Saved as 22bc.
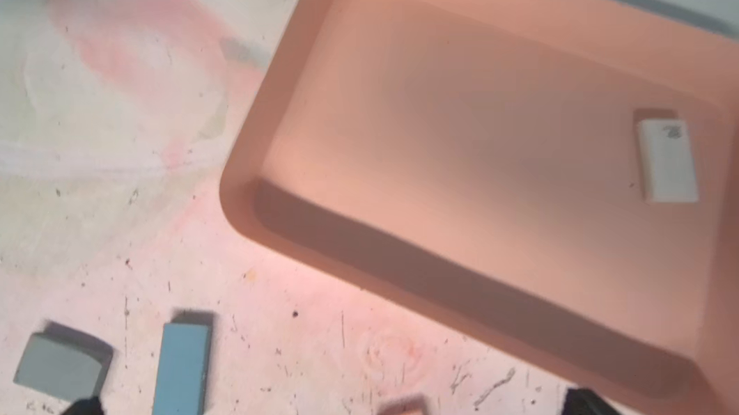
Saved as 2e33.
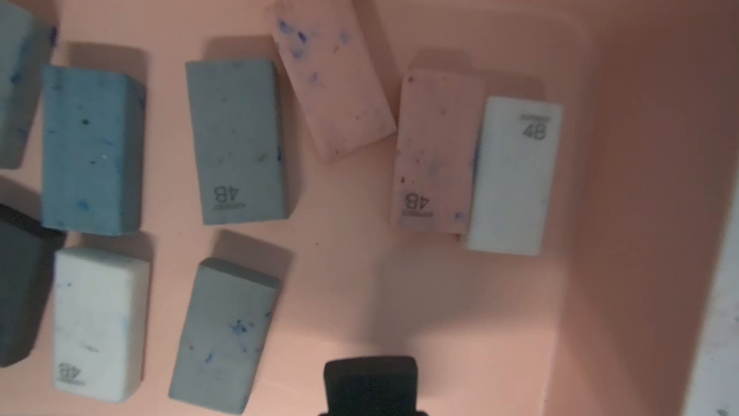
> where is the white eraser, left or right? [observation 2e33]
Left
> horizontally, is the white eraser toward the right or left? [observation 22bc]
Right
